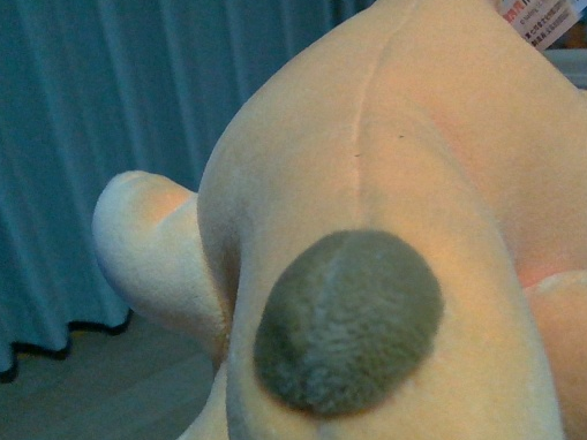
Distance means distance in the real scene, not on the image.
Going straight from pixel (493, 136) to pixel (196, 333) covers 3 in.
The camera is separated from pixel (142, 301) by 5 in.
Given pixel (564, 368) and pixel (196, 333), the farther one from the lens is pixel (196, 333).
